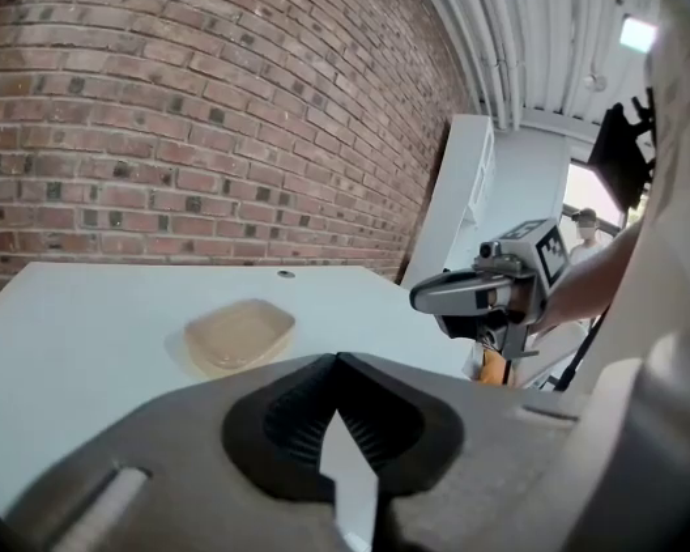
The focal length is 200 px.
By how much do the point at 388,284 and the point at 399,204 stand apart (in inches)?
21.78

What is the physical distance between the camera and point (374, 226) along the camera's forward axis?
3.409ft

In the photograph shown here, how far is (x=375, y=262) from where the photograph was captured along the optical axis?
1198 mm

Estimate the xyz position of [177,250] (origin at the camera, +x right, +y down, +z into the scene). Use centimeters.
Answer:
(-45.1, -6.1, 42.9)

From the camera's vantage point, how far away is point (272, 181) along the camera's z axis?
54.5 cm

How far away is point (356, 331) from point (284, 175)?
0.510 m

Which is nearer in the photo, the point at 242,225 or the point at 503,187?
the point at 242,225

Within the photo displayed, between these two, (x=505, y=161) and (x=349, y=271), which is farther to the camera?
(x=505, y=161)

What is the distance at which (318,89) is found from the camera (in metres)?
0.489

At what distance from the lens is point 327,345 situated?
0.376 metres

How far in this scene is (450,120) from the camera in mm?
1210

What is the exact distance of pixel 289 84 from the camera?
422mm

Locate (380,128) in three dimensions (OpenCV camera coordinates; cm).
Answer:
(17.0, -67.2, 76.0)

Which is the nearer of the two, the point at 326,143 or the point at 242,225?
the point at 242,225

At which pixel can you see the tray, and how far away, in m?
[241,334], 0.271 m

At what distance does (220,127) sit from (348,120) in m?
0.474

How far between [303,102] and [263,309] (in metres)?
0.624

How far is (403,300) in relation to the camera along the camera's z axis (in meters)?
0.737
